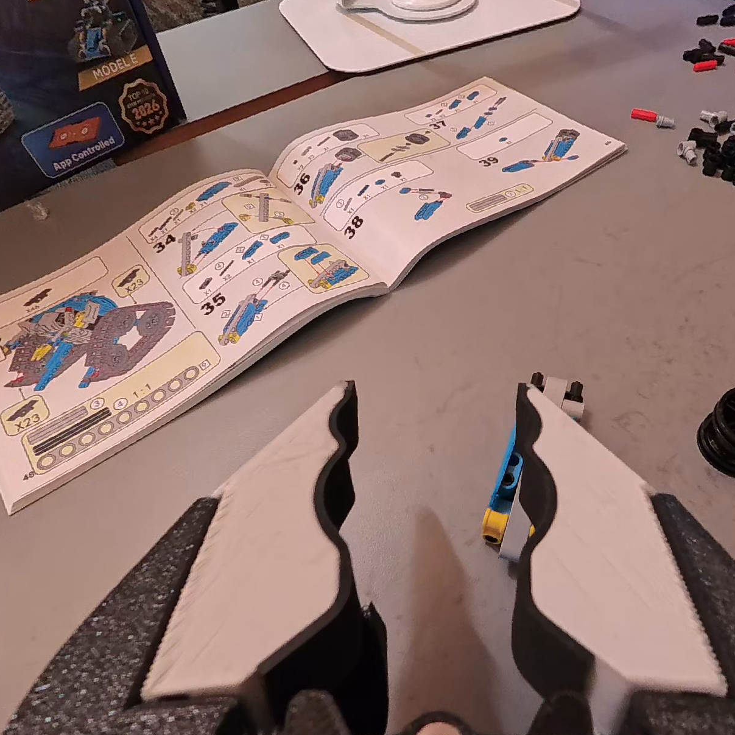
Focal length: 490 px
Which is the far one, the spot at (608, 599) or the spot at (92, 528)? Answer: The spot at (92, 528)
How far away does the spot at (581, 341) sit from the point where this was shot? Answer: ~218 millimetres
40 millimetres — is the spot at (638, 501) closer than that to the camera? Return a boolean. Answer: False
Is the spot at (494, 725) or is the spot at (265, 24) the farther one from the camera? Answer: The spot at (265, 24)
